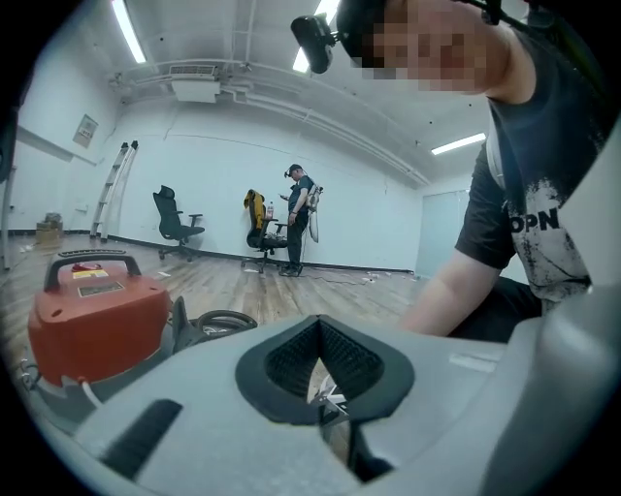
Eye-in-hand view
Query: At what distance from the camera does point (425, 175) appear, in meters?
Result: approximately 3.699 meters
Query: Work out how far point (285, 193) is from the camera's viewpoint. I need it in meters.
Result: approximately 2.861 meters
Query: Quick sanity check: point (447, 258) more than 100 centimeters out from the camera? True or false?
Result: true
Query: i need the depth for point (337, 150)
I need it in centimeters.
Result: approximately 316.4 centimeters
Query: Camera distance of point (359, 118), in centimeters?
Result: approximately 284.6 centimeters
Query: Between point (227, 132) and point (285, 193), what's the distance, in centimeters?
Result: approximately 183.2 centimeters
